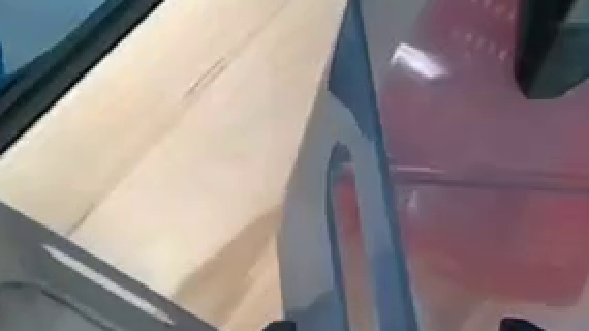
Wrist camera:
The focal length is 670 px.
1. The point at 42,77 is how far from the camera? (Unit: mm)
about 329 millimetres
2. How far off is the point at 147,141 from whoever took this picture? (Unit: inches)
about 12.7 inches
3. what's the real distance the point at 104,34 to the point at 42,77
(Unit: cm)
about 3.6 centimetres
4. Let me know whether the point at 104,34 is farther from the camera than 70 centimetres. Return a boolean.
false
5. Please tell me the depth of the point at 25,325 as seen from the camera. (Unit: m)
about 0.285 metres
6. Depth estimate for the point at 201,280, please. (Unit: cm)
about 30.1 centimetres
